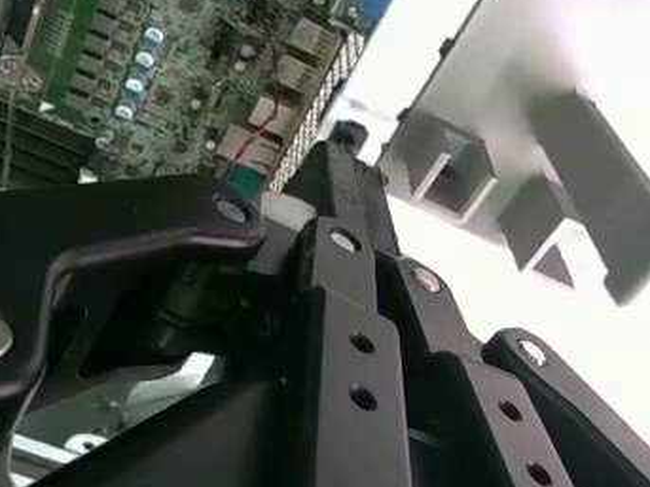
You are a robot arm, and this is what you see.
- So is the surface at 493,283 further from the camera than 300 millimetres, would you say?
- yes
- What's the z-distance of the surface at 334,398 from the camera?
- about 80 millimetres
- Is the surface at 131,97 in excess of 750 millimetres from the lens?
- no
